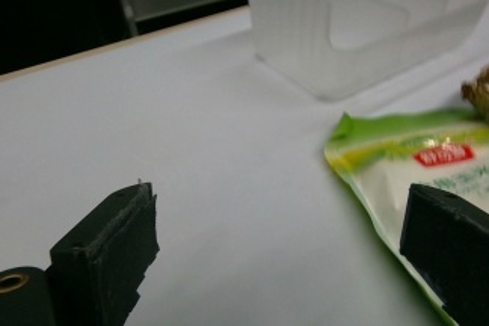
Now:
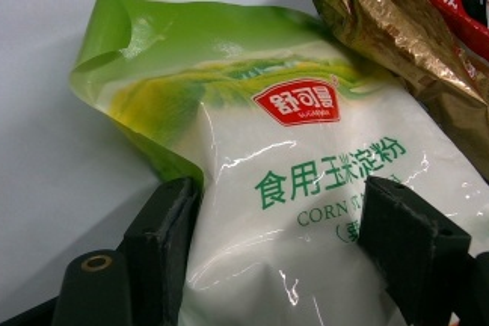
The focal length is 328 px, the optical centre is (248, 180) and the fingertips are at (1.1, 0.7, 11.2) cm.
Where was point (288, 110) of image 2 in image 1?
[429, 160]
